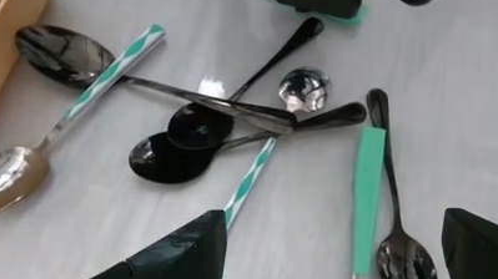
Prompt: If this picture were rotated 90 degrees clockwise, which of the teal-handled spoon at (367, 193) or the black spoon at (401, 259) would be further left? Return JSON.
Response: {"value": "the black spoon"}

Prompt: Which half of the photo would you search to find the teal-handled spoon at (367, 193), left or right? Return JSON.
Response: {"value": "right"}

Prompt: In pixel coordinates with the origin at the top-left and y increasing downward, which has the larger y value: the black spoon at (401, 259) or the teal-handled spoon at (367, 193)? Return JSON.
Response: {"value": "the black spoon"}

